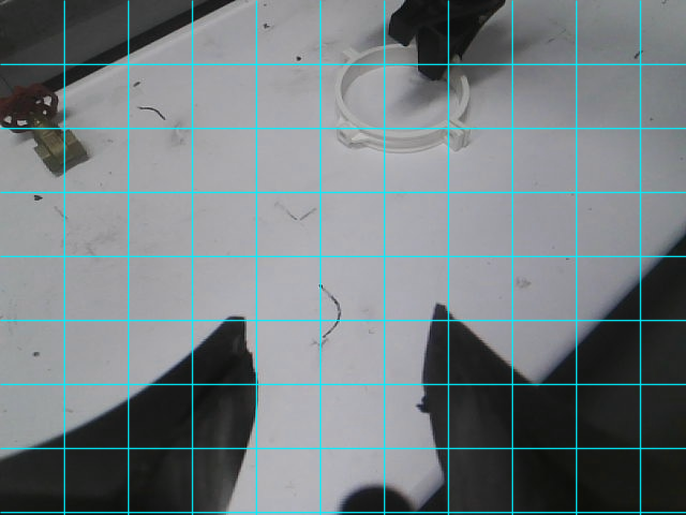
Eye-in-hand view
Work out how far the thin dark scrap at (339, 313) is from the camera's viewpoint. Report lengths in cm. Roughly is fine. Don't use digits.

Thirty-eight centimetres

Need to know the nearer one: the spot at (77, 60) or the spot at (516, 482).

The spot at (516, 482)

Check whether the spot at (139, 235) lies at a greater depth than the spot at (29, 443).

Yes

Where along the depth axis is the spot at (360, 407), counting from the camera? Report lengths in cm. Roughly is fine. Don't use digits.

Thirty-four centimetres

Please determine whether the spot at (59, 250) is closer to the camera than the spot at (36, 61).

Yes

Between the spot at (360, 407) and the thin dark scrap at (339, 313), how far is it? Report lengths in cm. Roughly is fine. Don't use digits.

Seven centimetres

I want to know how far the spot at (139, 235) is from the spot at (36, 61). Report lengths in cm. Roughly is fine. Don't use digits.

Twenty-two centimetres

